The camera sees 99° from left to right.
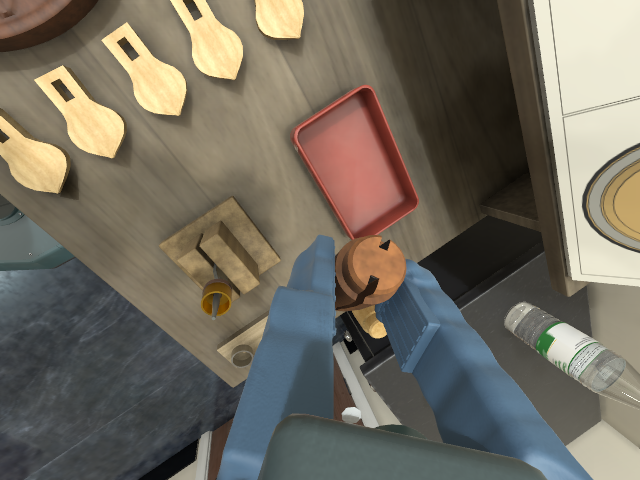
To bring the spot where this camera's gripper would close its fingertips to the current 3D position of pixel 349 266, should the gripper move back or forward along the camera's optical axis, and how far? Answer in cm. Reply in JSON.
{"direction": "back", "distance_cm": 4.2}

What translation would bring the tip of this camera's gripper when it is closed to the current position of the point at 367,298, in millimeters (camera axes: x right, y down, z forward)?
(16, 12, -33)

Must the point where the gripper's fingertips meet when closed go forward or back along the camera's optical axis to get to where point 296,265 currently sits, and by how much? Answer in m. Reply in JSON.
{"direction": "back", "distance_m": 0.021}

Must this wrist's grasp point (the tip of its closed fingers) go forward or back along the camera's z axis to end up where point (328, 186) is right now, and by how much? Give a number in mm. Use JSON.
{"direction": "forward", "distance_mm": 193}

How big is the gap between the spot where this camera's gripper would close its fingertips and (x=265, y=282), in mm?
237

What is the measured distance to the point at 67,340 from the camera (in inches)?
43.91

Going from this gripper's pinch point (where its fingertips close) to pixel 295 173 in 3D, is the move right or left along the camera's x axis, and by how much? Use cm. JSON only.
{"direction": "left", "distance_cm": 3.4}

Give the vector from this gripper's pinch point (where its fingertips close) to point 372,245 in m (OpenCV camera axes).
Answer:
(0.017, -0.011, -0.039)

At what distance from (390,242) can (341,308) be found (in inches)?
2.10

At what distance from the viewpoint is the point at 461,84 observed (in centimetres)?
34.5

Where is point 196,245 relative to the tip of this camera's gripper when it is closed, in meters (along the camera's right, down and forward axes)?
(-0.129, -0.007, 0.125)

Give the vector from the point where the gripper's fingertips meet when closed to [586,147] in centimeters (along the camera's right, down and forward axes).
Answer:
(17.8, -7.6, 3.7)

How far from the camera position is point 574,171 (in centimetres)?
20.0

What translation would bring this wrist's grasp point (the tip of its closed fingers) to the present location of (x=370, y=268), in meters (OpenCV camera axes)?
(0.015, -0.002, -0.043)

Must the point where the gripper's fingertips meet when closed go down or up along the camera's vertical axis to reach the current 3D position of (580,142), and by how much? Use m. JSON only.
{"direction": "up", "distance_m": 0.080}

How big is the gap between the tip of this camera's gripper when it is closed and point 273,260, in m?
0.207

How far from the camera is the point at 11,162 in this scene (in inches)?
9.88

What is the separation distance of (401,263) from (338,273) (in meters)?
0.027

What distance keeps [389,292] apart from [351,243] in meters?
0.028

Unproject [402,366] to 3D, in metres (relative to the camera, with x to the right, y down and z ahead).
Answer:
(0.034, 0.052, 0.112)
